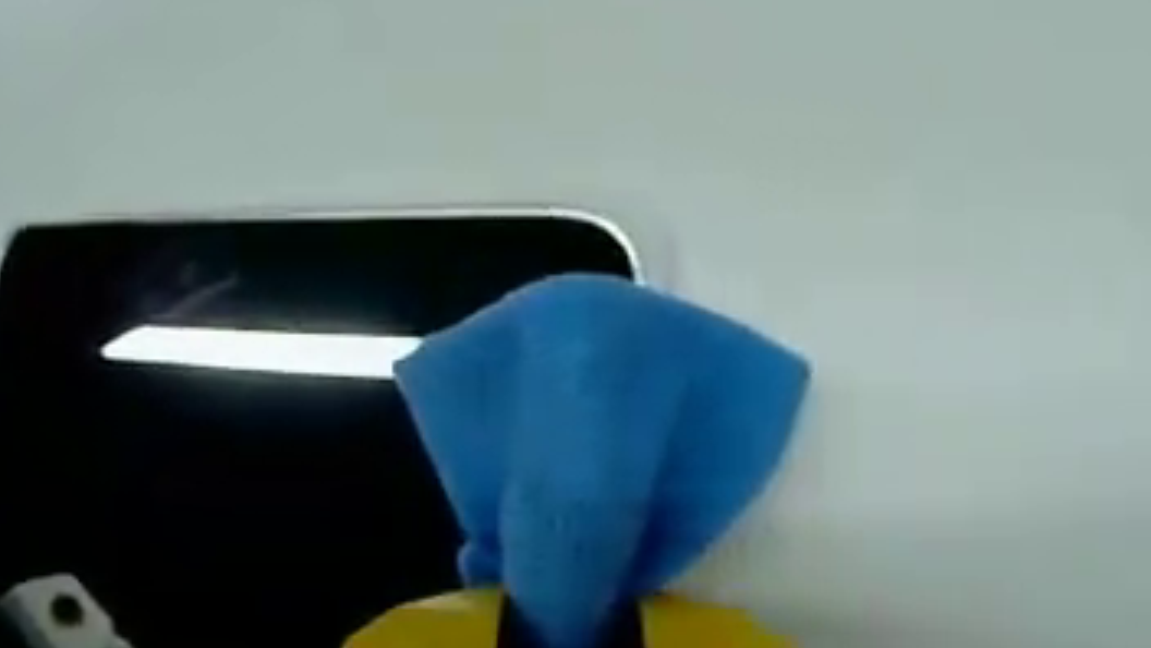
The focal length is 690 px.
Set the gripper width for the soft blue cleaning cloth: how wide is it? 0.056 m.
